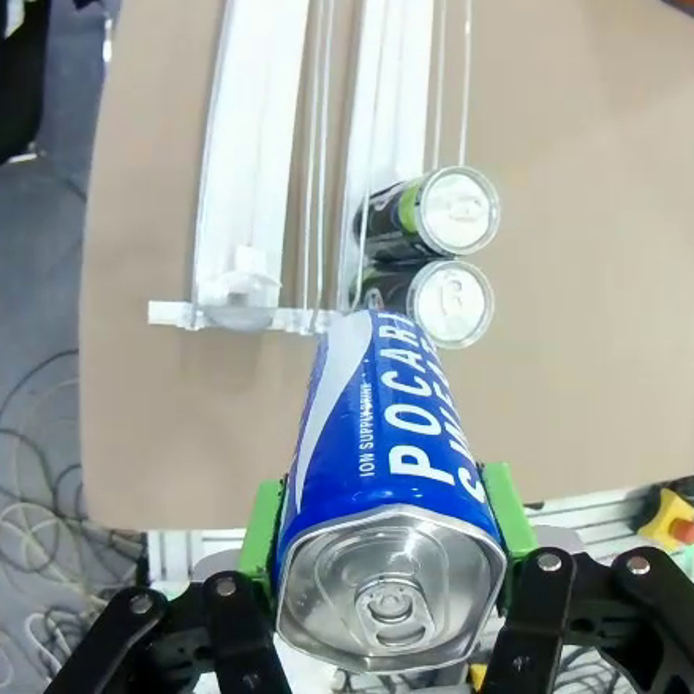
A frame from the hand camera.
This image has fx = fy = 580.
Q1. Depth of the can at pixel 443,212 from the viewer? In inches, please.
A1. Roughly 13.4 in.

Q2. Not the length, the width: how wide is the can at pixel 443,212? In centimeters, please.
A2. Roughly 5.0 cm.

